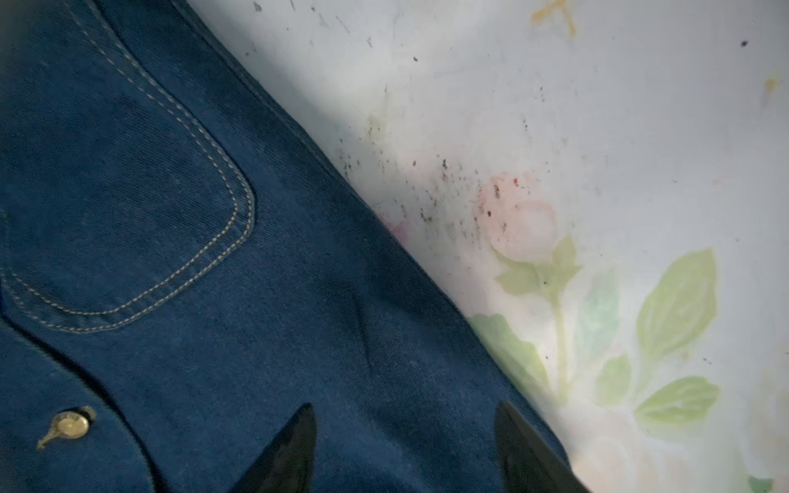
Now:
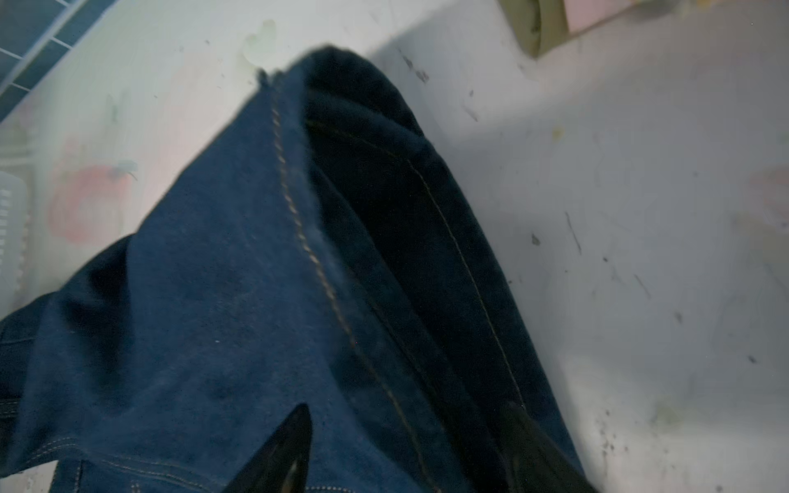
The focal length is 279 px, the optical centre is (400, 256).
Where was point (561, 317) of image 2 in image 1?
[291, 70]
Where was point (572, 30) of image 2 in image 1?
out of view
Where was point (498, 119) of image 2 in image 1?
out of view
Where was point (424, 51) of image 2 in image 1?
out of view
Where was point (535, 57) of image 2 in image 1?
out of view
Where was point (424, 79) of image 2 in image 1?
out of view
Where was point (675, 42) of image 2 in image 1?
out of view
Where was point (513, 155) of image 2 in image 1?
out of view
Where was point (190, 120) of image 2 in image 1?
out of view
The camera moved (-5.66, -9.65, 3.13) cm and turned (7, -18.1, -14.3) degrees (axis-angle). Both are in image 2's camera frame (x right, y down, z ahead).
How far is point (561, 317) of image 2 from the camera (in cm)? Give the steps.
Match in image 1: (291, 70)
Lens distortion: small, but non-square pixels can throw off triangulation
Depth ≈ 12.0 cm
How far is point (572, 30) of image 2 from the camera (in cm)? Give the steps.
Match in image 1: out of view, so can't triangulate
Depth ≈ 11.1 cm
